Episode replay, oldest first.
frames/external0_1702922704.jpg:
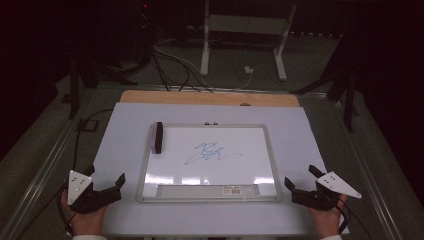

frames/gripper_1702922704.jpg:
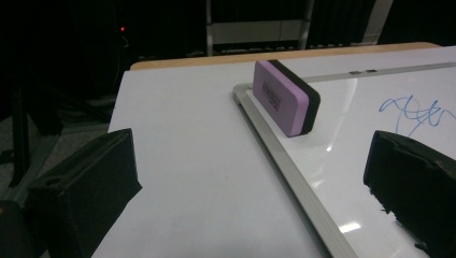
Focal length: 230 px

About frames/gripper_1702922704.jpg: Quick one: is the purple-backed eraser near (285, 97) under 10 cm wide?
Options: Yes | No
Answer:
Yes
